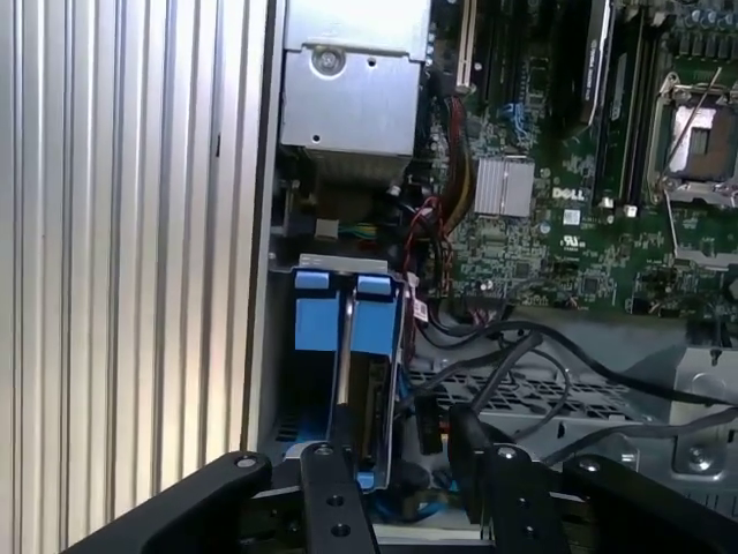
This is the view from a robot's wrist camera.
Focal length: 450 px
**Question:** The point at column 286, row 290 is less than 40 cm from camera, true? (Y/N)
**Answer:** Y.

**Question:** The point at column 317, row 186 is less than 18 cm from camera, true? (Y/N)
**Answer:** N.

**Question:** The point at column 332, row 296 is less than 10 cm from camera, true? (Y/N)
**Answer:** N.

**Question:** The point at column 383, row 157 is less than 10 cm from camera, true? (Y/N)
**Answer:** N.

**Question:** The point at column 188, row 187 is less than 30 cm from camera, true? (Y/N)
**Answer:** N.

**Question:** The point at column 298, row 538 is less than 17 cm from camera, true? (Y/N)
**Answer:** Y.

